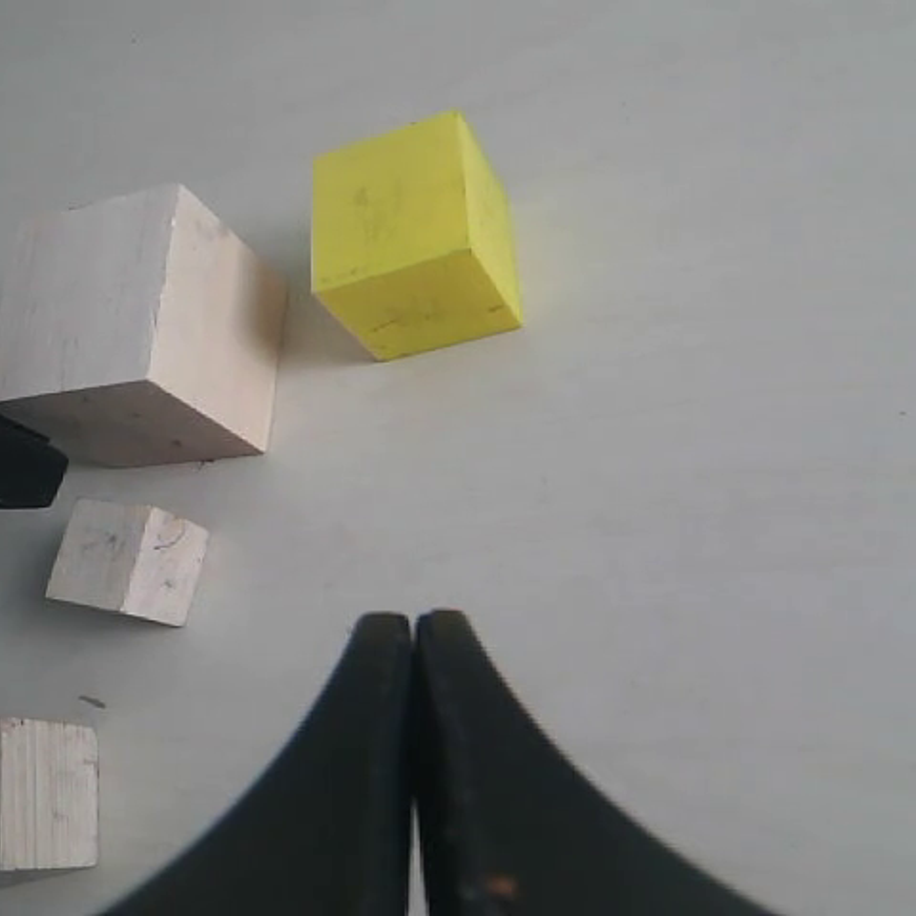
What lateral correction lines the TCP up with the large cube @ (140, 319) (cm)?

Left 9.1 centimeters.

How big a vertical shift, in the gripper's frame, aims the gripper at the yellow cube @ (411, 214) (cm)?

Up 2.7 centimeters.

What's the approach-axis offset to the large cube @ (140, 319) from the fingertips (cm)?

22.4 centimeters.

If I'm looking through this camera, how far away is the yellow cube @ (411, 214) (cm)?

32.6 centimeters.

